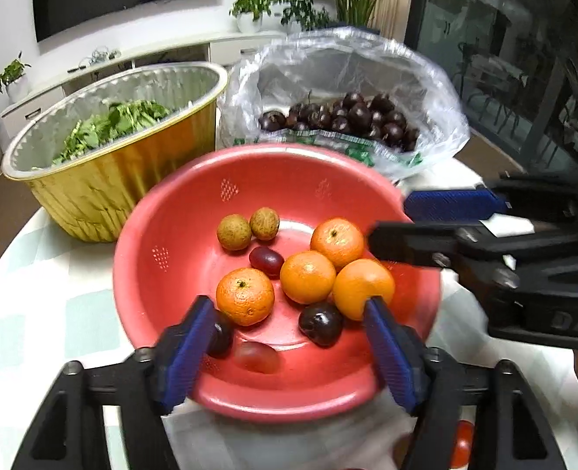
Query: How far is the point at 357,208 from where the picture was taken in centimetres?
Result: 20.6
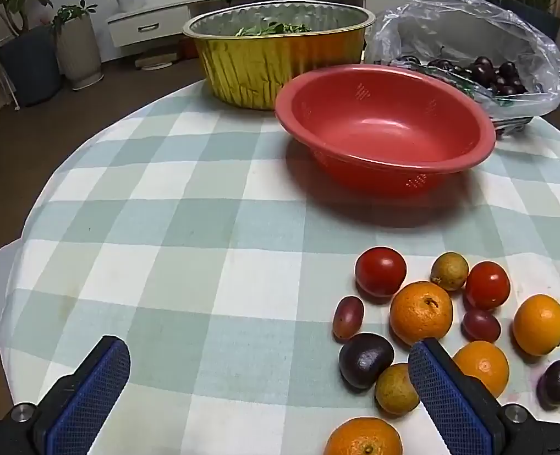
Query: How far is the point at 21,196 from where the picture was taken in centimetres?
Result: 116.1
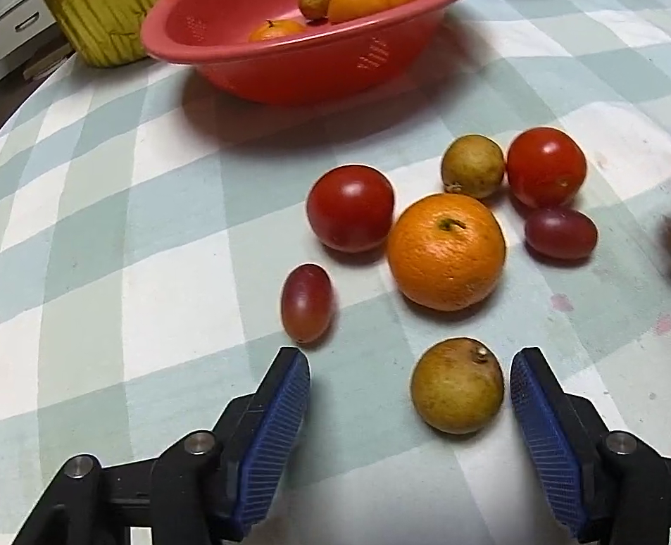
Query: How far is the point at 70,362 from where the picture was taken in centimetres?
Result: 16.2
